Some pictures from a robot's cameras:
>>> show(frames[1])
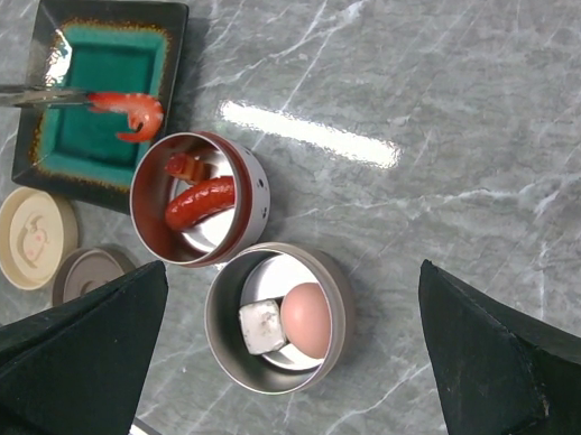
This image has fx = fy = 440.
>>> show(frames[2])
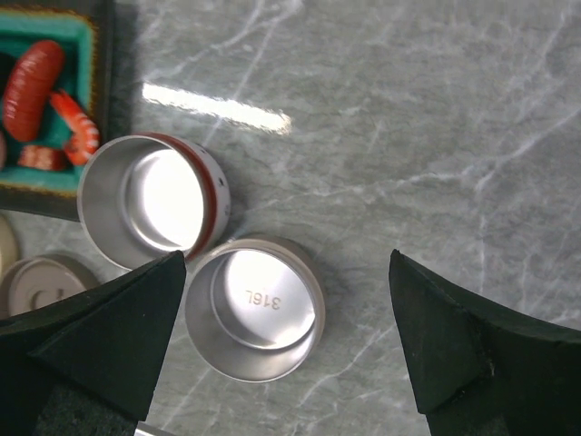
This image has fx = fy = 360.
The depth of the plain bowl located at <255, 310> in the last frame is 33cm.
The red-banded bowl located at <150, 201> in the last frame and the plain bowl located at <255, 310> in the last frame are 14cm apart.
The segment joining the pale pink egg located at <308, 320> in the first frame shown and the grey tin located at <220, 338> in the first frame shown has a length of 8cm.
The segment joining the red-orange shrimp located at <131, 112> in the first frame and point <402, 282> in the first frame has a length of 31cm.
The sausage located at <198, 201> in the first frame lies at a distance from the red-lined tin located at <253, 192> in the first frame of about 6cm.
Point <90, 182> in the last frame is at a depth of 29cm.
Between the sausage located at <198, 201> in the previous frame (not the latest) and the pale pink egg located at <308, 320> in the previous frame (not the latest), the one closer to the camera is the pale pink egg.
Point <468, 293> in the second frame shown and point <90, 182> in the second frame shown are 30cm apart.
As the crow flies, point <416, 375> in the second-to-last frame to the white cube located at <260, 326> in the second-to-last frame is 13cm.
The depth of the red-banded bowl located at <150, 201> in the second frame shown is 33cm.
